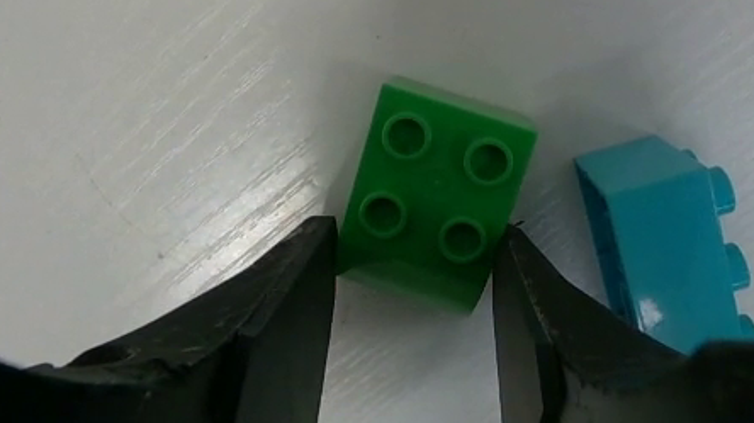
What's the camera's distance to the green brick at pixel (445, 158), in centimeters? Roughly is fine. I'd say 13 centimeters.
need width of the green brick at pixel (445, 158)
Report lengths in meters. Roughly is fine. That'd be about 0.03 meters.
